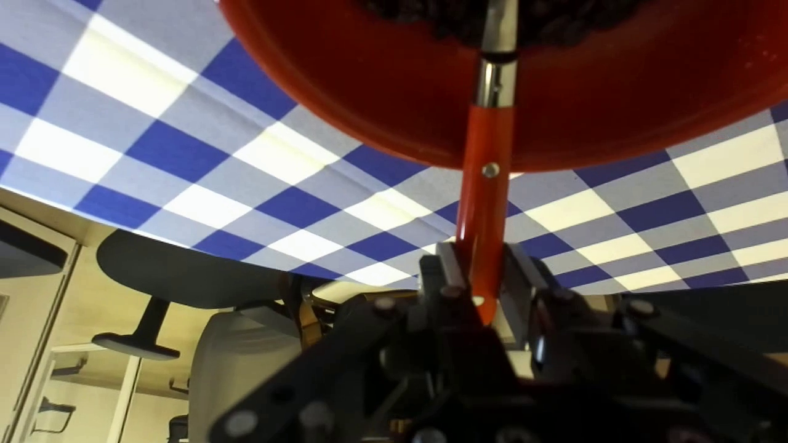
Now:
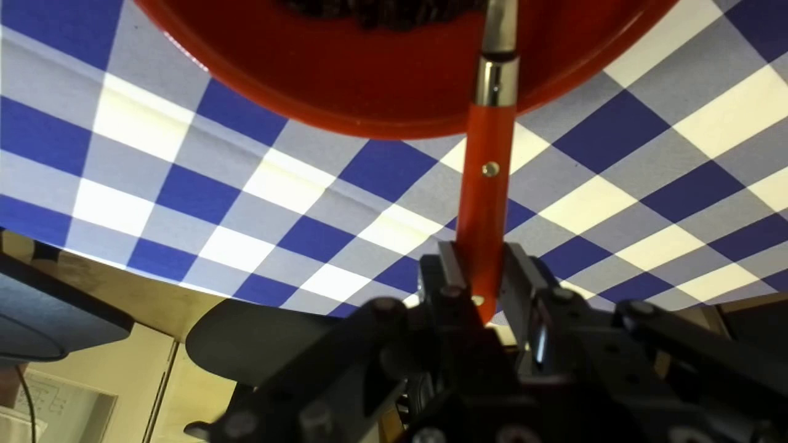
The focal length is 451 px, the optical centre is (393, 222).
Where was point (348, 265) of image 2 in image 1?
[324, 233]
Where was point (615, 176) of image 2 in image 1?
[605, 191]
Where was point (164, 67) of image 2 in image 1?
[173, 23]
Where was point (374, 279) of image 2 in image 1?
[347, 247]
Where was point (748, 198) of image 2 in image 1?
[703, 221]
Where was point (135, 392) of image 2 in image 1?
[27, 294]
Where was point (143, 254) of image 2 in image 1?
[96, 200]
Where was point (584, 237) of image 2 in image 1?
[555, 234]
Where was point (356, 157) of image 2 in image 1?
hidden
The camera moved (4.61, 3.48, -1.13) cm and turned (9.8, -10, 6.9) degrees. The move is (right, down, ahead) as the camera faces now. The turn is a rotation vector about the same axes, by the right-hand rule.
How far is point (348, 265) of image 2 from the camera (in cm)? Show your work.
In image 1: (324, 233)
Lens distortion: small
Without the rotation = (324, 233) rotated by (-9.8, 10, -6.9) degrees = (409, 314)
Disparity in x = 409 - 348 = 61 px
Pixels from centre = 409 - 393 = 16 px
Depth = (focal length * move right - pixels from centre * move ahead) / disparity = (451 * 4.61 - 16 * (-1.13)) / 61 = (2079.11 - (-18.08)) / 61 = 2097.19 / 61 = 34.4 cm
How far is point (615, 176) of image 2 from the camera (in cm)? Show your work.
In image 1: (605, 191)
Lens distortion: small
Without the rotation = (605, 191) rotated by (-9.8, 10, -6.9) degrees = (709, 236)
Disparity in x = 709 - 615 = 94 px
Pixels from centre = 709 - 393 = 316 px
Depth = (focal length * move right - pixels from centre * move ahead) / disparity = (451 * 4.61 - 316 * (-1.13)) / 94 = (2079.11 - (-357.08)) / 94 = 2436.19 / 94 = 25.9 cm
